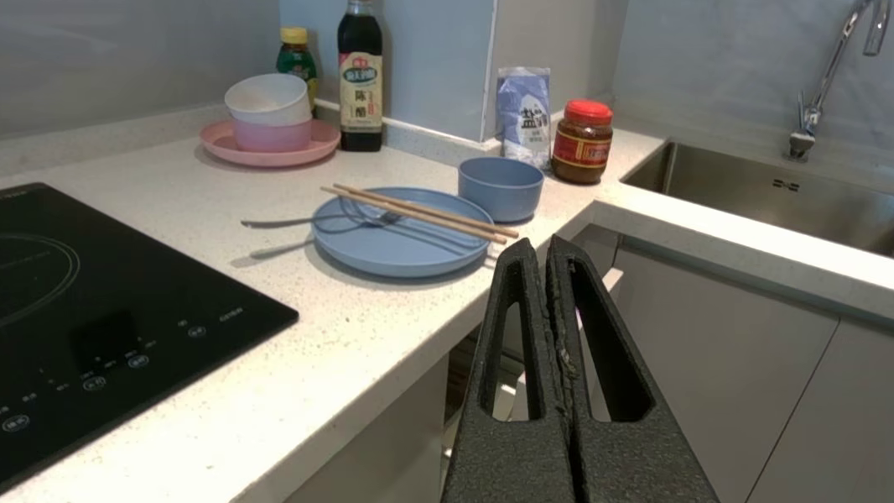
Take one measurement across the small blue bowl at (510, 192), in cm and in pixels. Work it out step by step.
True span ≈ 10.9 cm
Opposite edges: (457, 180), (539, 199)
Span in the image = √((539 - 457)² + (199 - 180)²) = 84 px
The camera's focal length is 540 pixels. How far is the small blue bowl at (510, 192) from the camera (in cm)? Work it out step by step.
Depth = focal length · true span / span in the image = 540 · 10.9 / 84 = 70.1 cm
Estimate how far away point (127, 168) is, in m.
0.713
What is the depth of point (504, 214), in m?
0.699
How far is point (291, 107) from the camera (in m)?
0.763
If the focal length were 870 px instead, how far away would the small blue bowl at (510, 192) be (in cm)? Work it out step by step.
Depth = focal length · true span / span in the image = 870 · 10.9 / 84 = 112.9 cm
